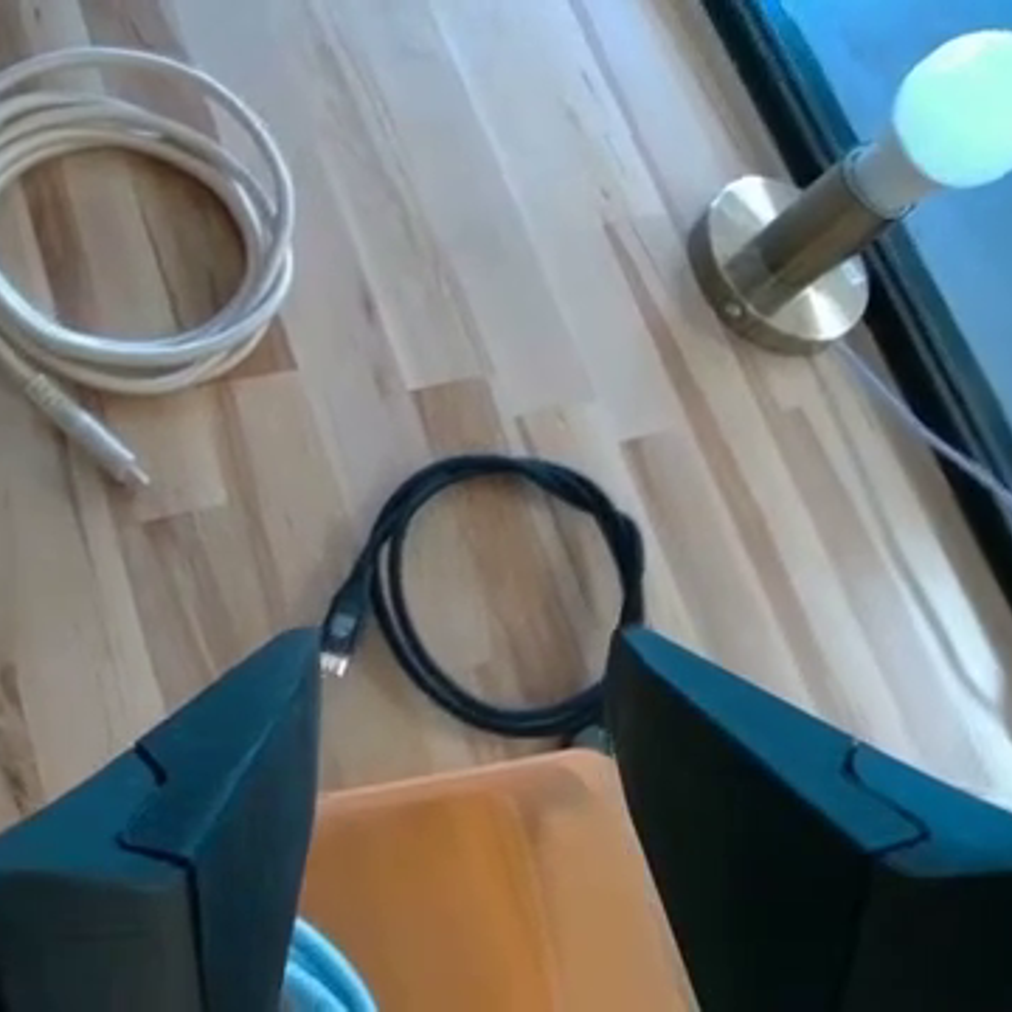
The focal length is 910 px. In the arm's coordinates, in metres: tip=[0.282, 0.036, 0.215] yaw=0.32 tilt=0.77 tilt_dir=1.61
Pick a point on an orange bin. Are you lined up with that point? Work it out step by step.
Orange bin: at (490, 886)
Where the gripper would land if lowered vertically: (252, 796)
Offset right in the picture ≈ 0.089 m
Offset up in the picture ≈ -0.030 m
Picture right, in the arm's axes = (cos(yaw), sin(yaw)) = (cos(0.32), sin(0.32)) = (0.949, 0.315)
Picture up, in the arm's axes = (-sin(yaw), cos(yaw)) = (-0.315, 0.949)
Move = offset right × picture right + offset up × picture up = 0.089 × (0.949, 0.315) + (-0.030) × (-0.315, 0.949) = (0.094, 0.000) m
Target = tip + move = (0.282, 0.036) + (0.094, 0.000) = (0.376, 0.036) m
Distance to move = √(0.094² + 0.000²) = 0.094 m
Lined up (within 0.02 m)? 0.094 ≥ 0.02, so no
